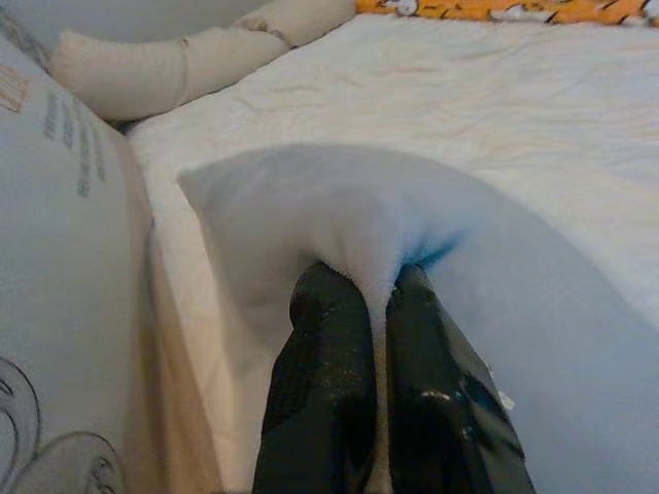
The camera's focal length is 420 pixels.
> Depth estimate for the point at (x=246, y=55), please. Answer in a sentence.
The z-distance from the camera to the point at (x=246, y=55) is 0.958 m.
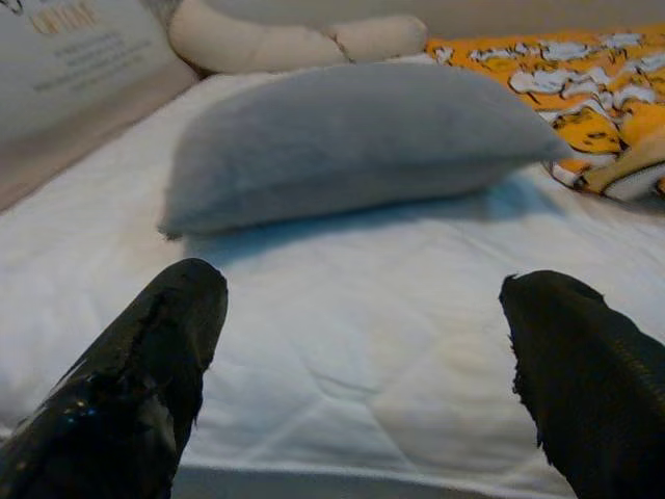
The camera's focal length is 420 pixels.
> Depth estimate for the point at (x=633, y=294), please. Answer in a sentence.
The z-distance from the camera to the point at (x=633, y=294) is 0.352 m.
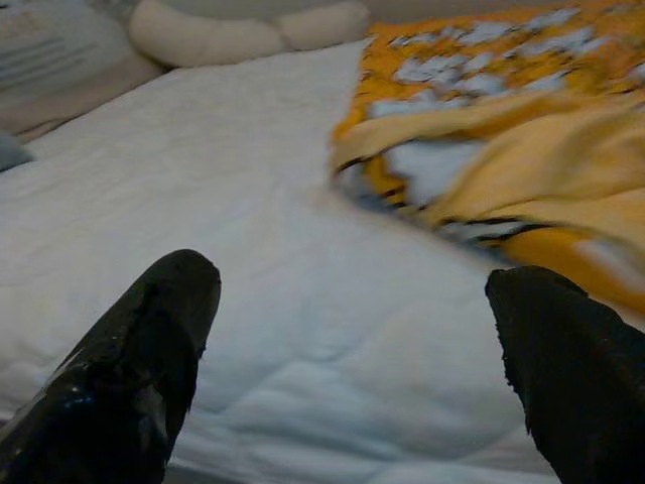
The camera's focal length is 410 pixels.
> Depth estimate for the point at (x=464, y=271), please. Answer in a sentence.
The z-distance from the camera to the point at (x=464, y=271) is 0.337 m.
